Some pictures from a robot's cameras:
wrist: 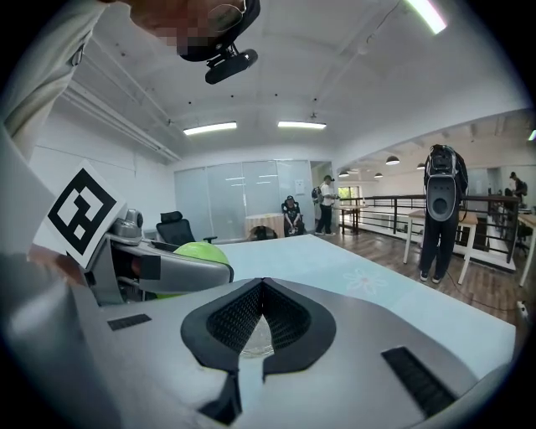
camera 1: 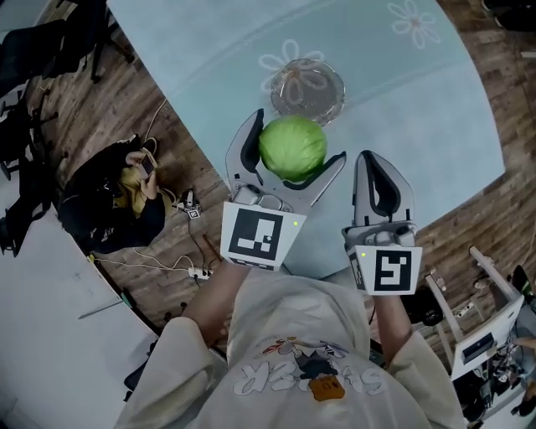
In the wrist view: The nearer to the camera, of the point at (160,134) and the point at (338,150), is the point at (160,134).
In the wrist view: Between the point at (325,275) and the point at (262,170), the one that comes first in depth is the point at (325,275).
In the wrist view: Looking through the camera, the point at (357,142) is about 2.8 metres away.
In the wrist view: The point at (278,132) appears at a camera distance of 3.5 metres.
